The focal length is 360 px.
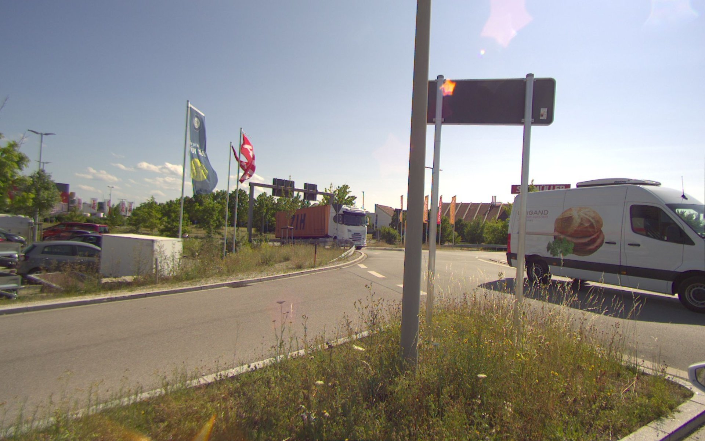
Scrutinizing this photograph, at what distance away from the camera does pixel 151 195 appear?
45.0 meters

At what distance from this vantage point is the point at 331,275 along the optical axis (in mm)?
10511

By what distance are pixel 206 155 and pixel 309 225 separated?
1891cm

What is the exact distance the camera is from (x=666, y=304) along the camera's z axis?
732 cm

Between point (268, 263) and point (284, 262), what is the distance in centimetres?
73

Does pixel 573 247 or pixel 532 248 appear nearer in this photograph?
pixel 573 247

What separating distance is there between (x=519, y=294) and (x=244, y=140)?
1803 centimetres

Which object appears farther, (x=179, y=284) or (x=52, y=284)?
(x=52, y=284)

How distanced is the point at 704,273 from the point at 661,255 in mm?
727

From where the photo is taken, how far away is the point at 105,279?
10137 millimetres

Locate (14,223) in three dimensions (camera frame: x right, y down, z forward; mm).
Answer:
(-30501, 4, 32374)

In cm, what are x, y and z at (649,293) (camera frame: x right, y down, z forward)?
(717, 163, 880)

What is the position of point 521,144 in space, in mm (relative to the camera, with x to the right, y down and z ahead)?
(1803, -817, 3907)

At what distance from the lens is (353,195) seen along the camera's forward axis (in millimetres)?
68026

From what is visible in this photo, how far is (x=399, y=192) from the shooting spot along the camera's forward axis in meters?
3.06

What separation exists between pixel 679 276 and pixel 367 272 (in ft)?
24.2

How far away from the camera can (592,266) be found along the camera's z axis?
876 cm

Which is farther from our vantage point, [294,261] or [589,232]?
[294,261]

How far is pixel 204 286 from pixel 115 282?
12.7ft

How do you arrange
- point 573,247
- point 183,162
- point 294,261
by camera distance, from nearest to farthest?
point 573,247 < point 294,261 < point 183,162

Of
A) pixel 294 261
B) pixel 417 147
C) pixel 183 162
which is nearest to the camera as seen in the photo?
pixel 417 147

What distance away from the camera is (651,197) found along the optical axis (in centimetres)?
817

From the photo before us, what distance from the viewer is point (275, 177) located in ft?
146
